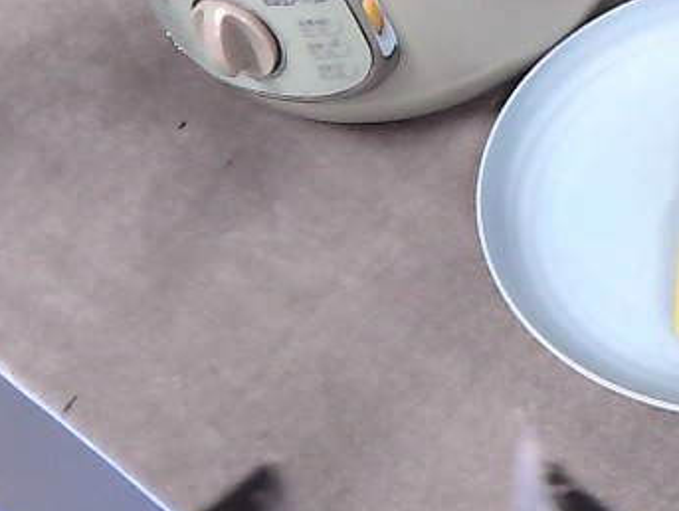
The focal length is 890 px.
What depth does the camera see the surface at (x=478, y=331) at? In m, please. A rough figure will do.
0.37
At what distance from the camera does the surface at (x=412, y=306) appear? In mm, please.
383
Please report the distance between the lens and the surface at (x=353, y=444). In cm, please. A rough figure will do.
36
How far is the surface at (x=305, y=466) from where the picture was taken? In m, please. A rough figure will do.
0.36
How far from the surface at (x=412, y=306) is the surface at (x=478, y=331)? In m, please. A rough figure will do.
0.03
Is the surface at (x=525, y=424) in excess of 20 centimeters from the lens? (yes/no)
yes
